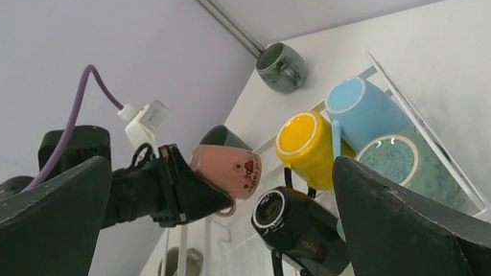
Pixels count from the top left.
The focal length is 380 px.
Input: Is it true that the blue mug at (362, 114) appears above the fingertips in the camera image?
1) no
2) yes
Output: 2
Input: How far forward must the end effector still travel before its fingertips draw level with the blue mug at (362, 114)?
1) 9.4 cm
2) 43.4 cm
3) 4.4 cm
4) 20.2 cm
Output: 4
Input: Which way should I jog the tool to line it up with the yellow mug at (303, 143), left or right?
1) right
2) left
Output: 1
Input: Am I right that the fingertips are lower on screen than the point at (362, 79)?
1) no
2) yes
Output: 2
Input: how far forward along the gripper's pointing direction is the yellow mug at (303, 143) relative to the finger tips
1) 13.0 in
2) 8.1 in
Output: 2
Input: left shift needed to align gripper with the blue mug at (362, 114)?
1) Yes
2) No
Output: 2
